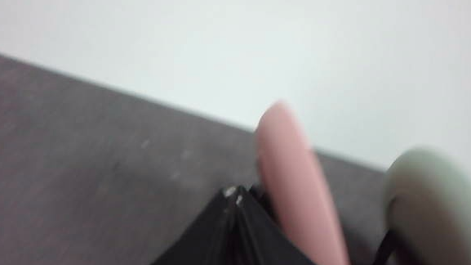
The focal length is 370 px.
In the picture, is the pink plate at pixel <299, 199> further left or further right than the green plate at pixel <438, 217>? -> left
to bring the green plate at pixel <438, 217> to the pink plate at pixel <299, 199>, closer to camera or farther from camera? -> closer
which way vertically in the image should the gripper go to move toward the pink plate at pixel <299, 199>, down or up? -> down
what vertical direction in the picture gets the gripper closer to the green plate at pixel <438, 217>, down or up? -> down
